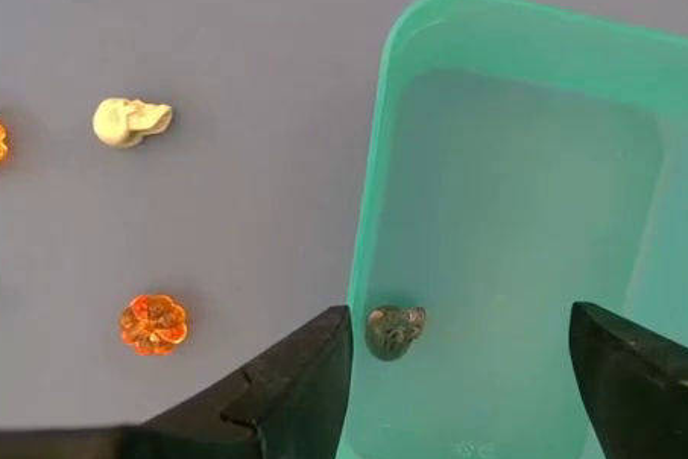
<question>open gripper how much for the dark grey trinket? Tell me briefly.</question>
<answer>Looks like 2.2cm.</answer>
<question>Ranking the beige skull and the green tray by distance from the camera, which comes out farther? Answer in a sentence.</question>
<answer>The green tray is the more distant one.</answer>
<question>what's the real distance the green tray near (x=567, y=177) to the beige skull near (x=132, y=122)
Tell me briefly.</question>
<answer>Approximately 15.9cm.</answer>
